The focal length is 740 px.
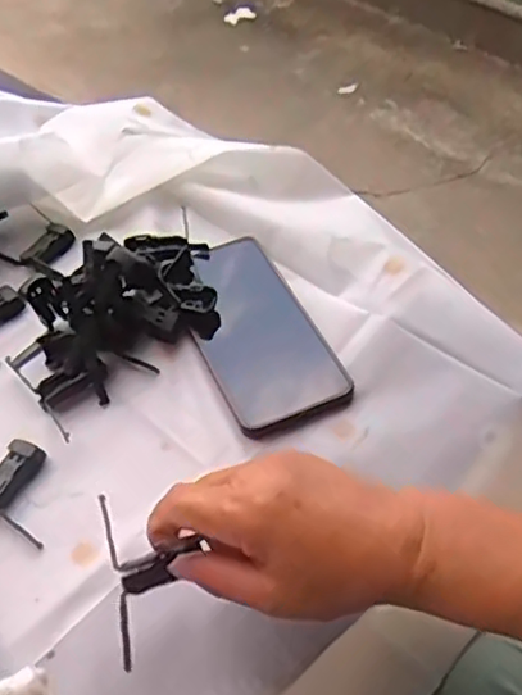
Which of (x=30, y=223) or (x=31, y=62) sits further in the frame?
(x=31, y=62)

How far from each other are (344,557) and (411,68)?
67.60 inches

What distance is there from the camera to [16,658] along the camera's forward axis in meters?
0.370

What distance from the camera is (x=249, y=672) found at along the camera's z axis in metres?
0.358

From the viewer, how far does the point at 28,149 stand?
56.6 centimetres

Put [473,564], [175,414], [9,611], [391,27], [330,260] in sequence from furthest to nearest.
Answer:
[391,27] > [330,260] > [175,414] > [9,611] > [473,564]

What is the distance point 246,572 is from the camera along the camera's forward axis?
32.7cm

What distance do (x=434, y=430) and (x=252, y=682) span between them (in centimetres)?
18.0

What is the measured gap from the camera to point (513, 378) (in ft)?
1.520

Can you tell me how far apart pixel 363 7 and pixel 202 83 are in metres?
0.549

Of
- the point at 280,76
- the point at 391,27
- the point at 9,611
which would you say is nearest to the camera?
the point at 9,611

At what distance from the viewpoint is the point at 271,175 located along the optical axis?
621 millimetres

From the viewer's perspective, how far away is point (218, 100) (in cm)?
177.7

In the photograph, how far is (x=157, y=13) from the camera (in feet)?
6.542

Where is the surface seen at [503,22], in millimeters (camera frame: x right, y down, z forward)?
(548, -734, 1755)

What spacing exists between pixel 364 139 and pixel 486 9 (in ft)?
1.662

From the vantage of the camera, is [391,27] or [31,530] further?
[391,27]

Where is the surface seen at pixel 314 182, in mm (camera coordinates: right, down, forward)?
(44, -135, 623)

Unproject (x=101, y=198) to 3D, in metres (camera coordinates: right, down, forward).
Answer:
(-0.126, -0.117, 0.591)

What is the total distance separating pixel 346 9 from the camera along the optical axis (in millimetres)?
2081

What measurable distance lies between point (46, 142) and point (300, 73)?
1281 millimetres

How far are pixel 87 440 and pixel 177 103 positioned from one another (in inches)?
57.68

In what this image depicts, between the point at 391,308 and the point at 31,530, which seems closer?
the point at 31,530
